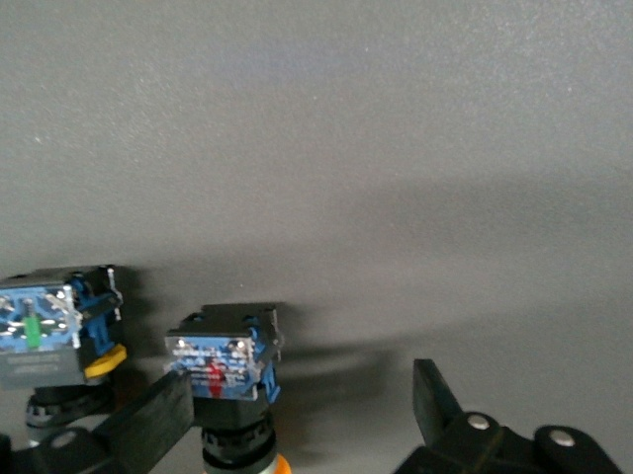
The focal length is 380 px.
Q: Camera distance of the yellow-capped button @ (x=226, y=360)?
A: The camera is 13.3 centimetres from the yellow-capped button @ (x=226, y=360).
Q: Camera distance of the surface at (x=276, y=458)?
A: The camera is 15.4 centimetres from the surface at (x=276, y=458).
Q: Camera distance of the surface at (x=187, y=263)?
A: The camera is 15.9 centimetres from the surface at (x=187, y=263).
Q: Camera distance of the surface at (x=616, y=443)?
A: The camera is 17.3 centimetres from the surface at (x=616, y=443).
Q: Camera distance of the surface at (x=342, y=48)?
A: The camera is 14.1 centimetres from the surface at (x=342, y=48).
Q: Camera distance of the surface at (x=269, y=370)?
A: The camera is 14.5 centimetres from the surface at (x=269, y=370).
